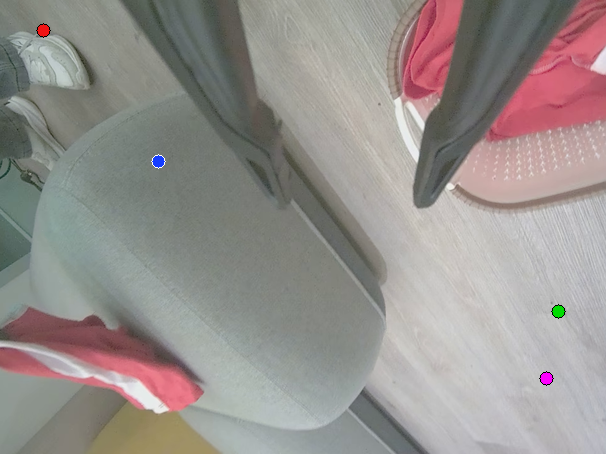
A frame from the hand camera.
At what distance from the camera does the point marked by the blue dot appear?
42.4 cm

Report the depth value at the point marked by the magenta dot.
63.2 cm

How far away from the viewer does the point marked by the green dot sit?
52.0 cm

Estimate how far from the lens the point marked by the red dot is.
80.6 cm

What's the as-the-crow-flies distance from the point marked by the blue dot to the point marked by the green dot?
72.5 cm

